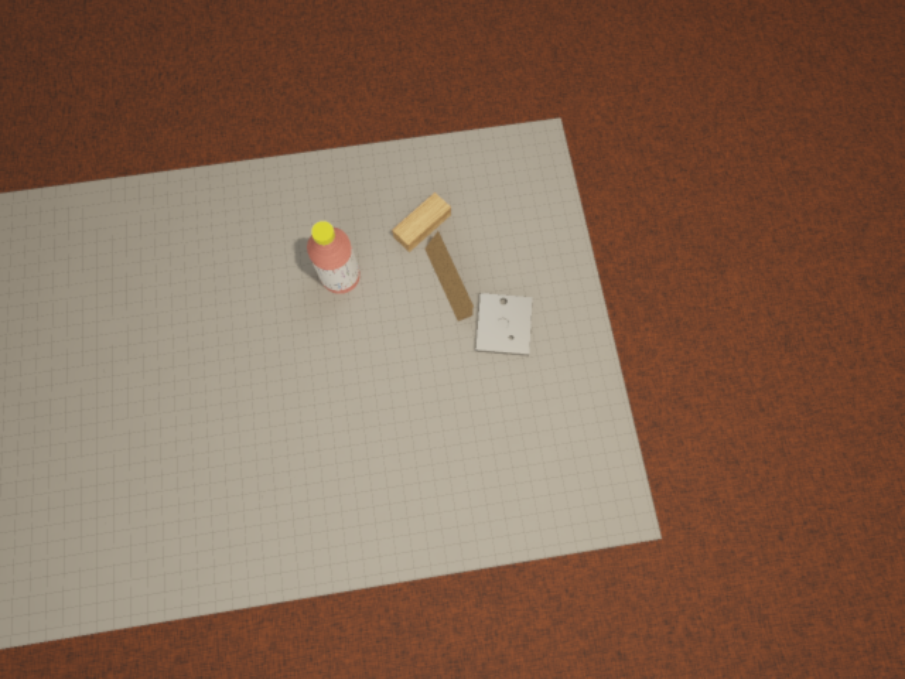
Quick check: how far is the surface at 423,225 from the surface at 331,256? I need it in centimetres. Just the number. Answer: 18.4
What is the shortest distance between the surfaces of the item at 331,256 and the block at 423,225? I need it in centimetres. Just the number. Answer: 7.5
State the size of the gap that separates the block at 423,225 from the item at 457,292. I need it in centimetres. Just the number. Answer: 1.3
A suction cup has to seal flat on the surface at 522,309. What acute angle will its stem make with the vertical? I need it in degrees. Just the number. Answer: 0
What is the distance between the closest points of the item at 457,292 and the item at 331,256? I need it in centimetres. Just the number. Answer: 11.0
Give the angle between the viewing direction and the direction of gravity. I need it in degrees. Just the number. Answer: 17
